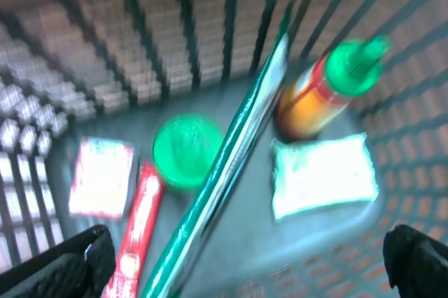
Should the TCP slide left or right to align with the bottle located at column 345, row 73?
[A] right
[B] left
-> A
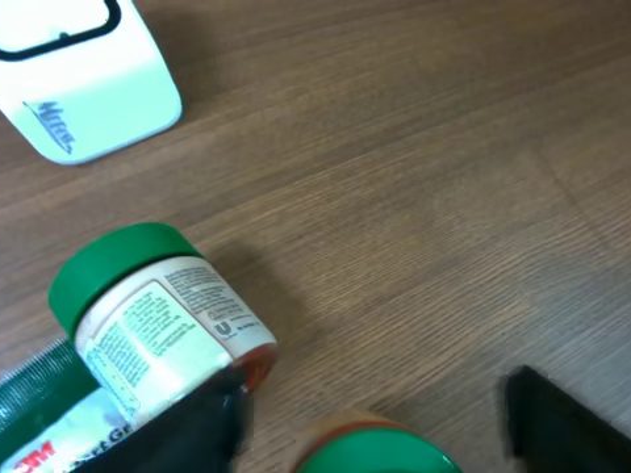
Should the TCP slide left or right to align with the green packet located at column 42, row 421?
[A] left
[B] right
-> A
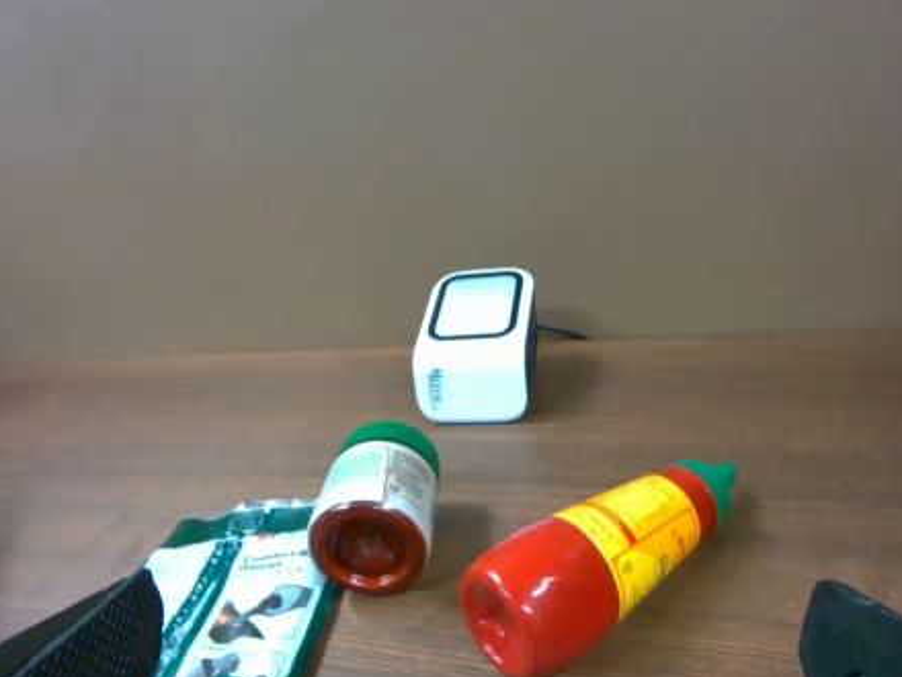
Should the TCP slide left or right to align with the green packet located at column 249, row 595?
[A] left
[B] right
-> A
